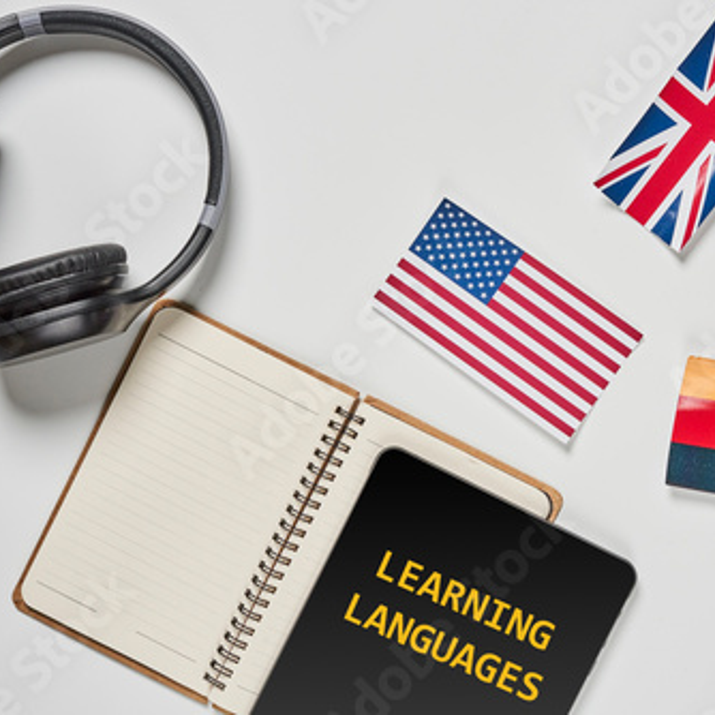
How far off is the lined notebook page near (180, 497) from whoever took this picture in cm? 75.5
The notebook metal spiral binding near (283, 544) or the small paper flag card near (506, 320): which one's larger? notebook metal spiral binding
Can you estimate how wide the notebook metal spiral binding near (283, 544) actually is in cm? 1.4
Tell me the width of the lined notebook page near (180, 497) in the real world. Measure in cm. 10.3
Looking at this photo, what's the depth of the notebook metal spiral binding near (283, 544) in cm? 75.1
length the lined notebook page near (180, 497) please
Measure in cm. 17.1
